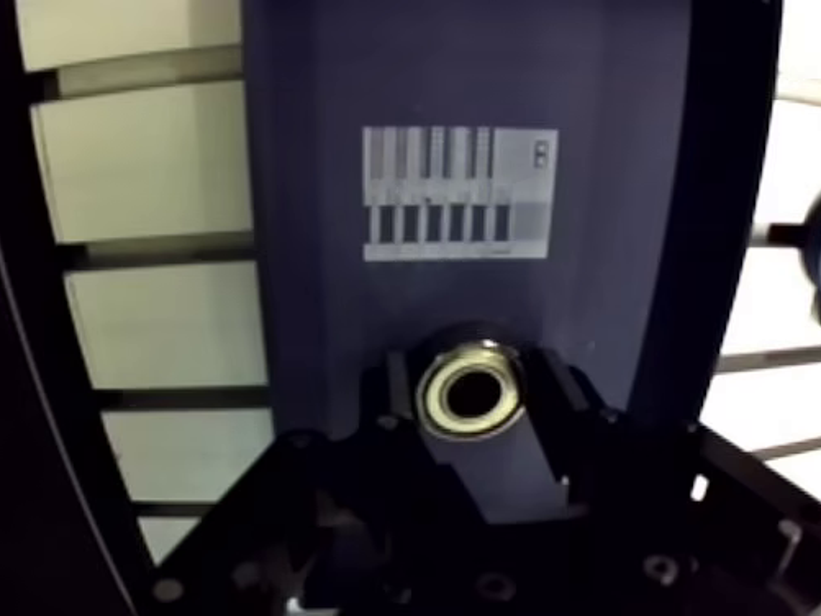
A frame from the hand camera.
Question: How long is it, the striped label (metres)?
Answer: Based on the photo, the length of the striped label is estimated at 0.050 m.

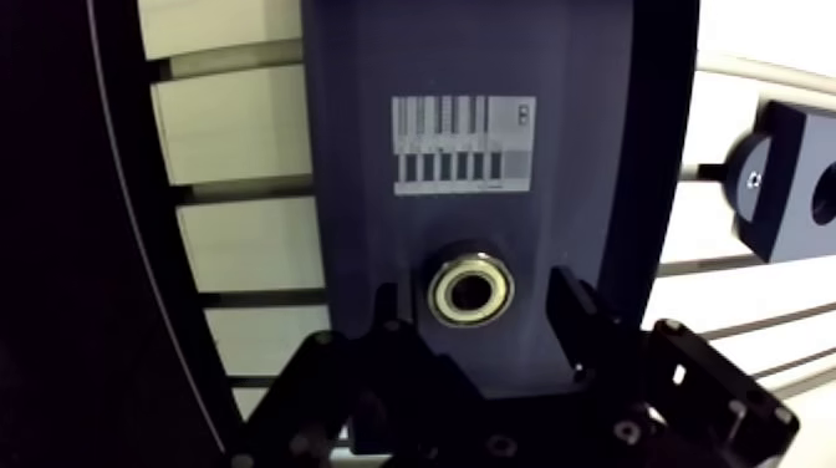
Question: How long is it, the printed label (metres)?
Answer: Based on the photo, the length of the printed label is estimated at 0.050 m.

